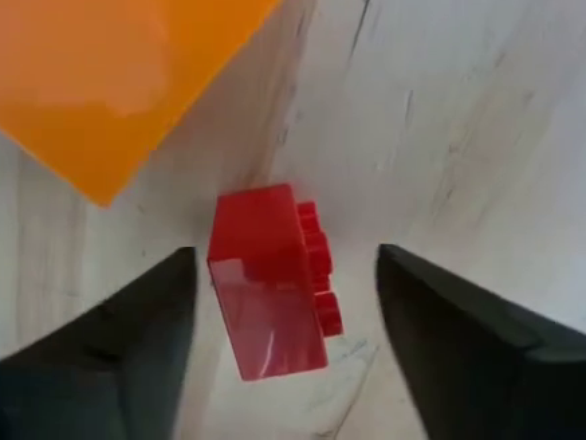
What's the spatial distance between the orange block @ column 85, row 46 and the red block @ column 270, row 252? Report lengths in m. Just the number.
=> 0.048
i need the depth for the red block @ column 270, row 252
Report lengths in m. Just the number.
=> 0.085
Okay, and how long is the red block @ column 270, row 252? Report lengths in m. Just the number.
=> 0.043
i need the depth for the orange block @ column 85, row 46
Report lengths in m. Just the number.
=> 0.069
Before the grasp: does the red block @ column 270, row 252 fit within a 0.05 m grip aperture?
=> Yes.
